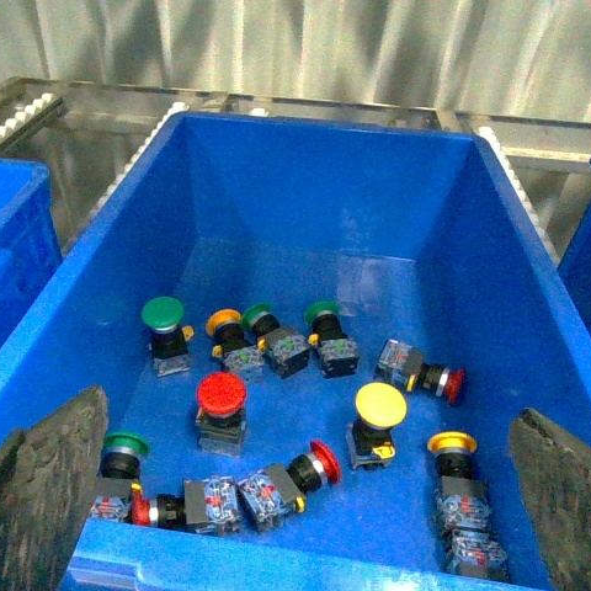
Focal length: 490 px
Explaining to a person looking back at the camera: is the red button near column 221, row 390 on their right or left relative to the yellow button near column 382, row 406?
right
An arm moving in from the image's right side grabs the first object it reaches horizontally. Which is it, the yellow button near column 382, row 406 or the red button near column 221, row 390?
the yellow button
